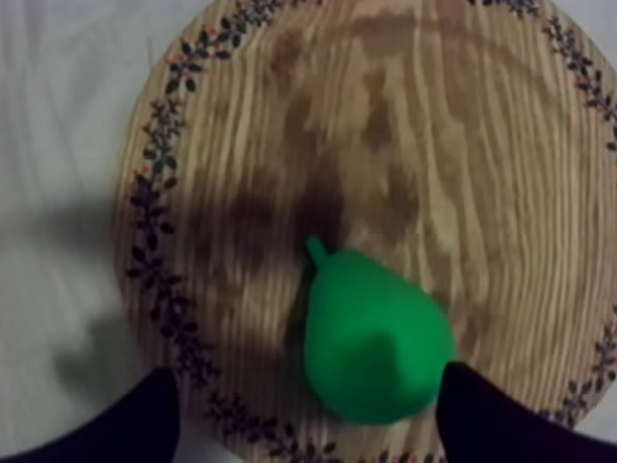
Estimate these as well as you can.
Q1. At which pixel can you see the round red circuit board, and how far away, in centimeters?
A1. I can't spot any round red circuit board.

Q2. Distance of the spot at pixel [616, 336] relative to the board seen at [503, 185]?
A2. Around 12.0 cm.

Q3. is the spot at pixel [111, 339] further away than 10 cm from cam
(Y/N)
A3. Y

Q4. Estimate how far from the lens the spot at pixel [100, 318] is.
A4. Somewhere near 25.9 cm.

